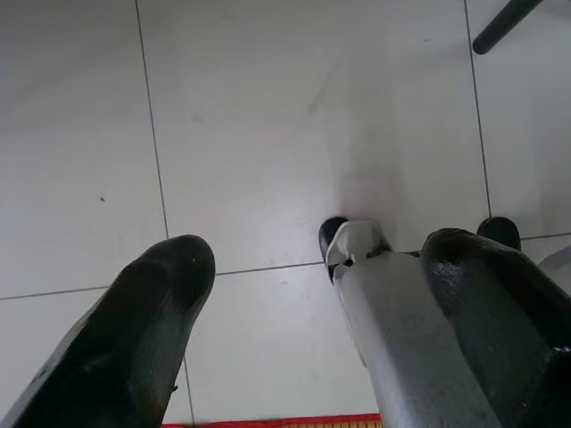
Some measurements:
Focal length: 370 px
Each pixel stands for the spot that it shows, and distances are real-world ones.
> What's the spatial distance between the spot at pixel (126, 193) and the spot at pixel (256, 229)? Roughly is fine. Write numbers in words.
Two hundred fifty millimetres.
> Estimate the distance from the camera to the spot at pixel (230, 157). Roughly is fine. Write numbers in words.
Six hundred forty-one millimetres.
> How far is the spot at pixel (230, 157) to the spot at pixel (178, 238)? Roughly is fine. Write numbers in words.
Five hundred sixty millimetres.
> Not the pixel distance, the real one: how far is the spot at pixel (426, 45) from the spot at pixel (290, 412)? Roughly is fine. Write numbers in words.
Six hundred eighty-two millimetres.
> The spot at pixel (256, 229) is how far from the camera? Roughly is fine. Write numbers in words.
Six hundred forty-seven millimetres.
> What is the distance between the camera and the spot at pixel (178, 238)? Roughly is fine. Write numbers in words.
Ninety-six millimetres.
> What distance is the spot at pixel (126, 193) from the camera at? Roughly is fine. Write numbers in words.
Six hundred sixty-five millimetres.
